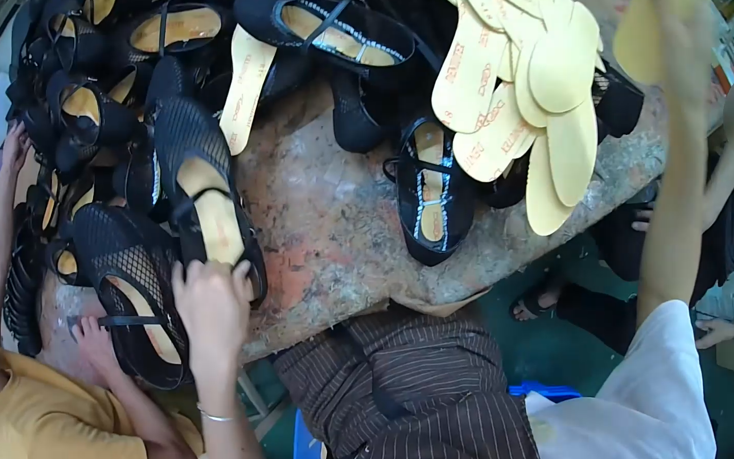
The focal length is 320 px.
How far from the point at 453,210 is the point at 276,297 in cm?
27.0

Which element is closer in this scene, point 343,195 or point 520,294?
point 343,195

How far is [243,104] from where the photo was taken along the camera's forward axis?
36.5 centimetres

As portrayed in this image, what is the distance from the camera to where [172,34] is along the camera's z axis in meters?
0.356

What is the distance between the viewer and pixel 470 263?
15.51 inches

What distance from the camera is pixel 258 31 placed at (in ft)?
1.031

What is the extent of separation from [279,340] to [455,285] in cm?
26.3

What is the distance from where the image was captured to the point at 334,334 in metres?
0.511

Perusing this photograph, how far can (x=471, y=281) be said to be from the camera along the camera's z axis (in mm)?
391

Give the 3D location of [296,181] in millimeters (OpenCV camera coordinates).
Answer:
(-99, -67, 435)

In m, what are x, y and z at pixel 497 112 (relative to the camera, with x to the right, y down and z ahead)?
(0.118, -0.104, 0.254)

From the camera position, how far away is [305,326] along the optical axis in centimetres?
43.1

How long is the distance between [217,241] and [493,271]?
358 millimetres

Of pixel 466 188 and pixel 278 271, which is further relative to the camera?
pixel 278 271

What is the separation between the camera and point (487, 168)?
25.1 cm

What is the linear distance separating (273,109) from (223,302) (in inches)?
11.60

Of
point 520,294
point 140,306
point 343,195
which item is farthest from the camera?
point 520,294

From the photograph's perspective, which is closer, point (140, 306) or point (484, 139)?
point (484, 139)

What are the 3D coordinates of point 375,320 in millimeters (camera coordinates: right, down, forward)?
(15, 150, 512)

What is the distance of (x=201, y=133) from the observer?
314 millimetres

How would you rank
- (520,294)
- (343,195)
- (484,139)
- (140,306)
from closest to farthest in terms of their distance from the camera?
(484,139) < (140,306) < (343,195) < (520,294)

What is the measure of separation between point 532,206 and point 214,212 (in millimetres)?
360

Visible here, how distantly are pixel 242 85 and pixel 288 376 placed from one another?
18.41 inches
